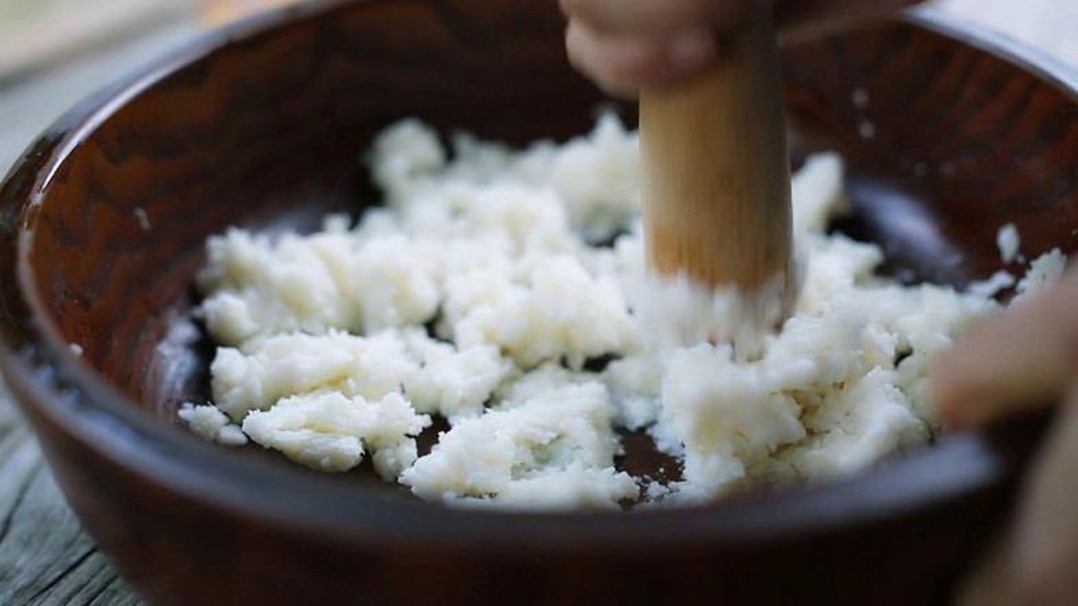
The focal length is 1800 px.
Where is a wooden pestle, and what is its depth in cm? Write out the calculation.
Location: (720, 168)
Endpoints: (712, 287), (728, 36)
Span in pixels = √((728 − 712)² + (287 − 36)²) = 252 px
True span ≈ 5.6 cm
Distance = focal length × true span ÷ span in pixels = 1800 × 5.6 ÷ 252 = 40.0 cm
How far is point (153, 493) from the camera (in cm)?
32.2
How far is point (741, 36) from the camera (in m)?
0.382
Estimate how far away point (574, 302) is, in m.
0.441
